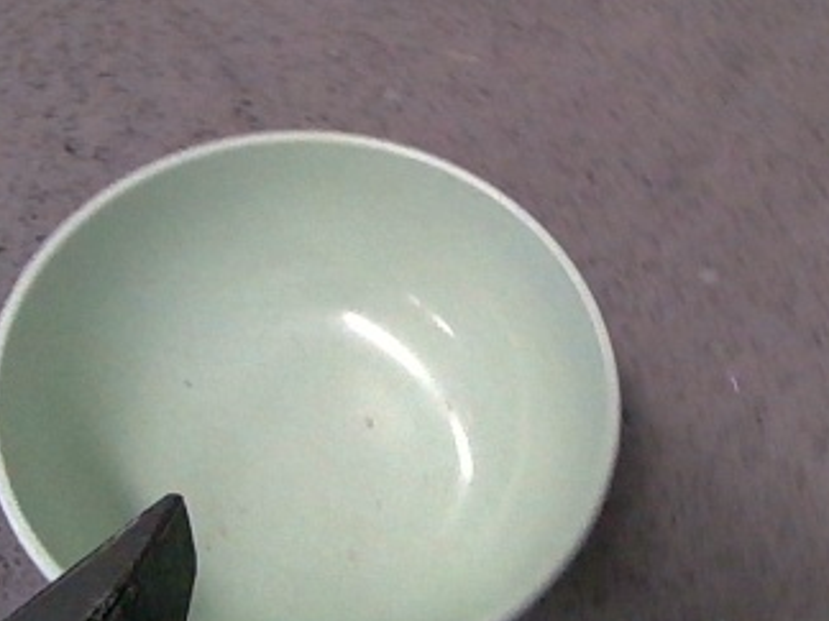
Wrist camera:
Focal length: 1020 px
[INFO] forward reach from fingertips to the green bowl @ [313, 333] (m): 0.163
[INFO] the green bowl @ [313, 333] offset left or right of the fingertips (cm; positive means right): -6.3
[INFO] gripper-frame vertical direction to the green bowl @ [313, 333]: down
